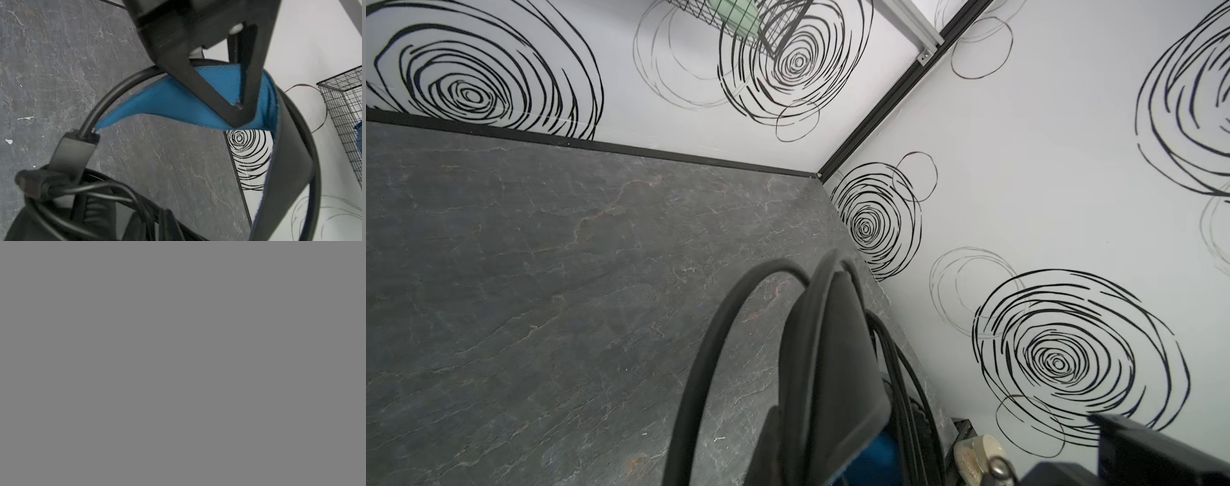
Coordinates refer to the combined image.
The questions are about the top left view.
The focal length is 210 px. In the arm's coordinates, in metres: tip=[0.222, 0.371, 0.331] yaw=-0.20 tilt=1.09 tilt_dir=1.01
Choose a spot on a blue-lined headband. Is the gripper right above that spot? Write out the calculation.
Blue-lined headband: at (182, 105)
Where the gripper would land: (33, 225)
Offset right in the picture ≈ 0.028 m
Offset up in the picture ≈ 0.064 m
Picture right, in the arm's axes = (cos(yaw), sin(yaw)) = (cos(-0.20), sin(-0.20)) = (0.980, -0.199)
Picture up, in the arm's axes = (-sin(yaw), cos(yaw)) = (0.199, 0.980)
Move = offset right × picture right + offset up × picture up = 0.028 × (0.980, -0.199) + 0.064 × (0.199, 0.980) = (0.040, 0.057) m
Target = tip + move = (0.222, 0.371) + (0.040, 0.057) = (0.262, 0.428) m
Length of the move = √(0.040² + 0.057²) = 0.070 m
Lined up (within 0.02 m)? 0.070 ≥ 0.02, so no
